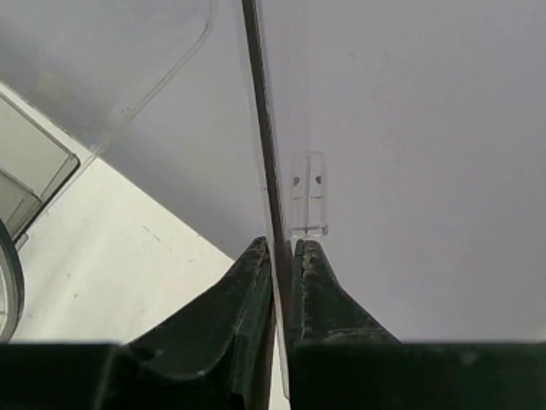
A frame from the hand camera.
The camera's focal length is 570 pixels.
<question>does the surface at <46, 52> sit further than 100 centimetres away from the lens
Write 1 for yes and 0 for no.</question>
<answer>0</answer>
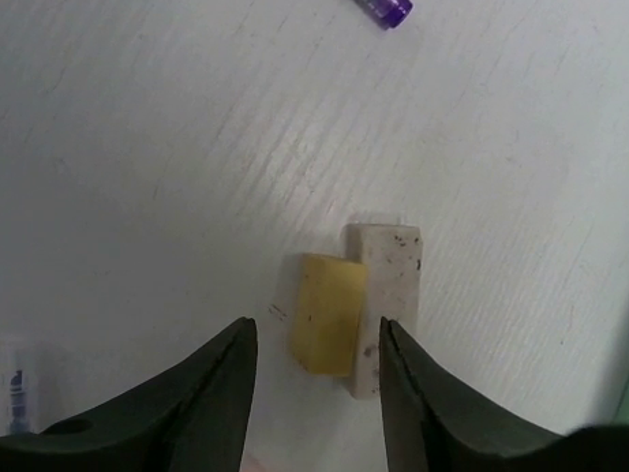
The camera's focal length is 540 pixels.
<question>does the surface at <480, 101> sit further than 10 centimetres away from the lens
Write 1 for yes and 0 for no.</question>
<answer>1</answer>
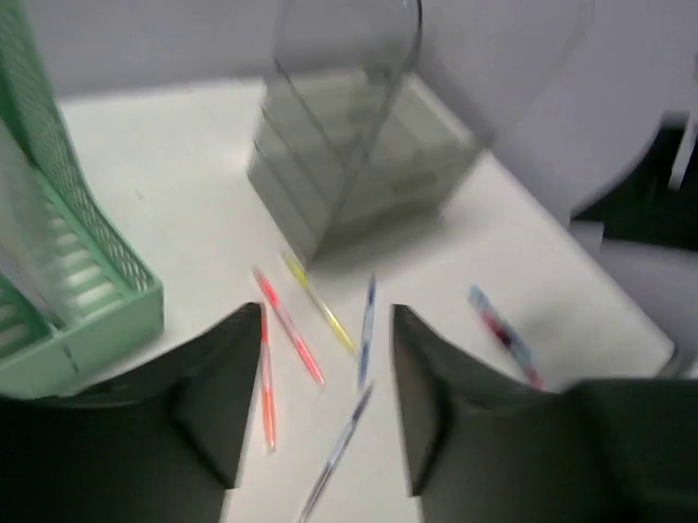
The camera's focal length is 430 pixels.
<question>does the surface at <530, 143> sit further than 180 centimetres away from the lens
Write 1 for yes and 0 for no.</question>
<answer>0</answer>
